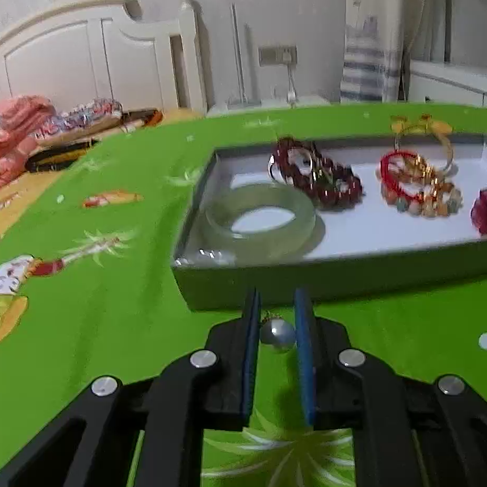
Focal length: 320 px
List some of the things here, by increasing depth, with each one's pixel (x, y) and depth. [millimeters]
1. pale green jade bangle: [216, 219], 224 mm
2. dark red bead bracelet: [331, 184], 244 mm
3. gold bangle: [402, 125], 434 mm

